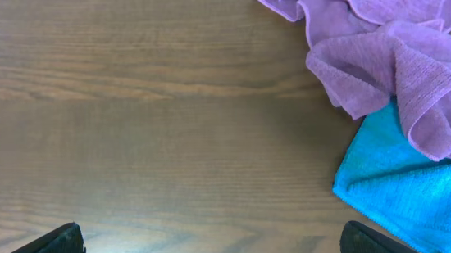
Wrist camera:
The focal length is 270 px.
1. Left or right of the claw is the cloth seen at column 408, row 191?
right
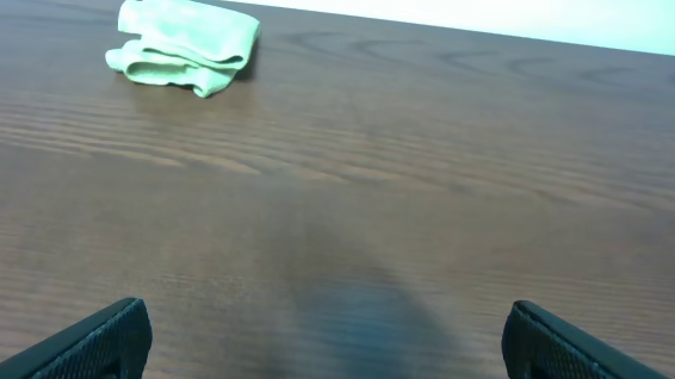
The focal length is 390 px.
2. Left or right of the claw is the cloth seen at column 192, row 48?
left
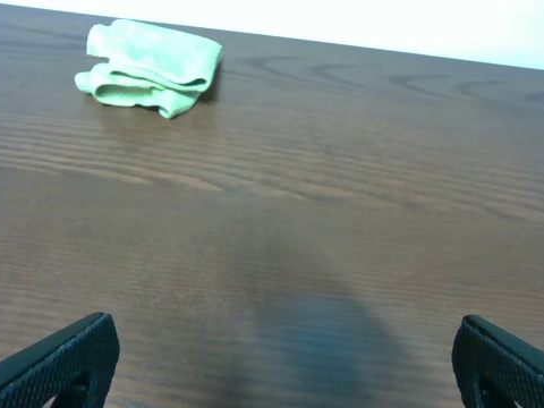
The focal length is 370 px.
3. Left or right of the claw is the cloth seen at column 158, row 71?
left
